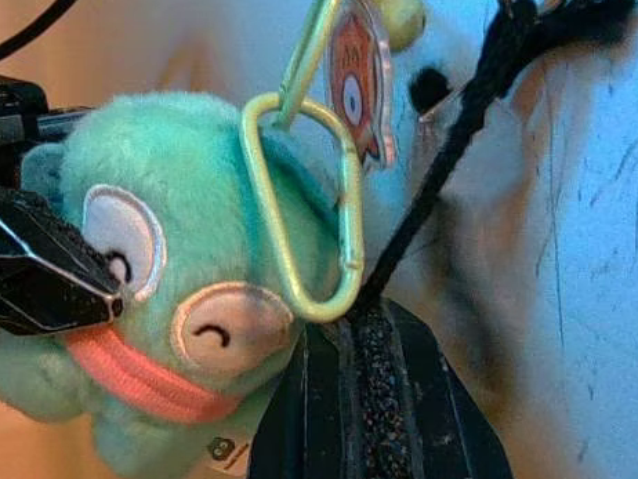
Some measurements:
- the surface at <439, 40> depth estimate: 0.109 m
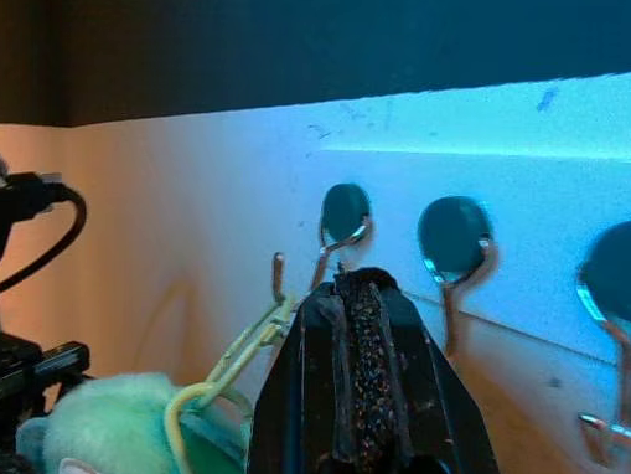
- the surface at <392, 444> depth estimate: 0.067 m
